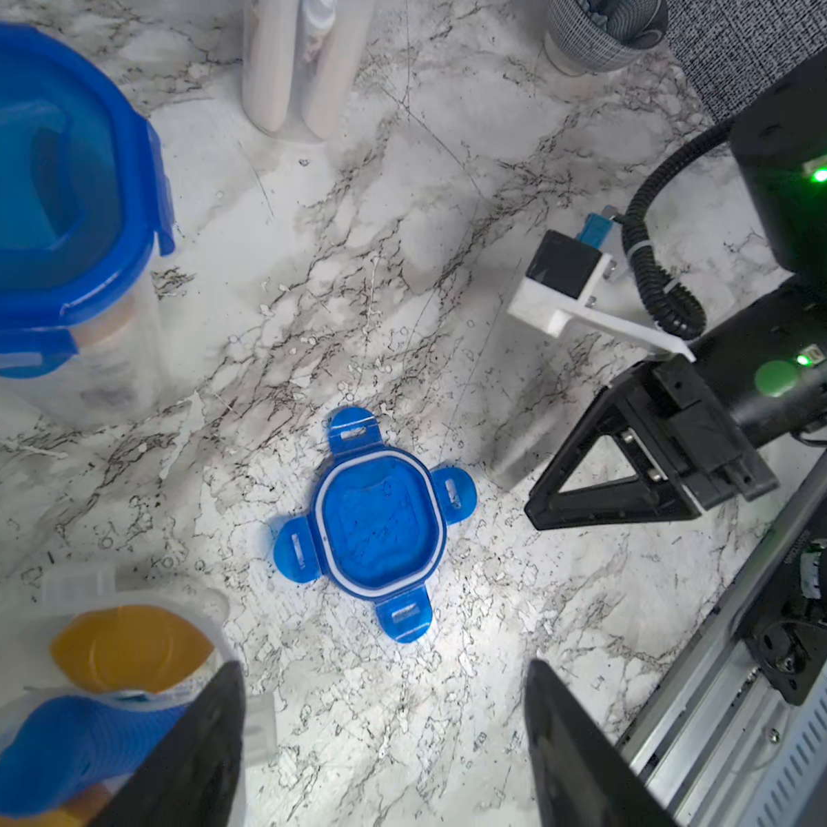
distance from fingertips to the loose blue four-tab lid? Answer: ~17.6 cm
